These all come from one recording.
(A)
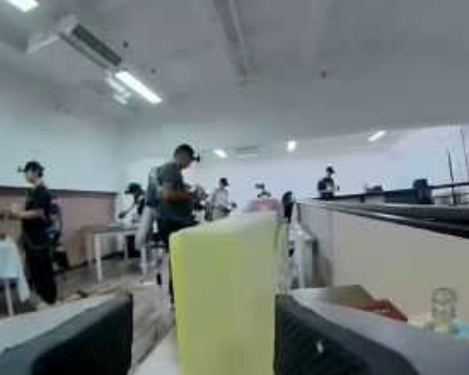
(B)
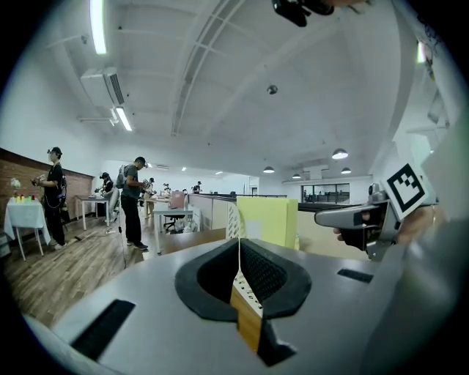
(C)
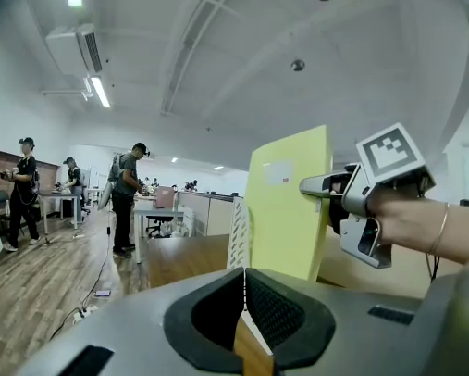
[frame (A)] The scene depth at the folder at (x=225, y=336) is 17 cm.
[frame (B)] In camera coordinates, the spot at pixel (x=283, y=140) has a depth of 479 cm.
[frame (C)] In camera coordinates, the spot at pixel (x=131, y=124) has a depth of 373 cm.
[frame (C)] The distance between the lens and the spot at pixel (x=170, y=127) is 433 cm.
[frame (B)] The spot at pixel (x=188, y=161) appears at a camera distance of 459 cm.
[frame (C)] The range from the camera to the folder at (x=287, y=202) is 28 cm.
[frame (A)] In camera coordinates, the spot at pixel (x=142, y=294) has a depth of 305 cm.
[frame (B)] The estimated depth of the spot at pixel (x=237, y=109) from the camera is 305 cm.
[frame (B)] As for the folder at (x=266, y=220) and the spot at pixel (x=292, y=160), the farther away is the spot at pixel (x=292, y=160).
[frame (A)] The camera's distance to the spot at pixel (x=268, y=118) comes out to 494 cm.
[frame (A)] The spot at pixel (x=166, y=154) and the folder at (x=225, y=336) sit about 541 cm from each other.
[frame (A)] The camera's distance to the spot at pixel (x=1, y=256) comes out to 187 cm.
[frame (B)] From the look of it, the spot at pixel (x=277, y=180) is 554 cm from the camera.
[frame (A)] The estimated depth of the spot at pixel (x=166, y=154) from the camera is 531 cm.
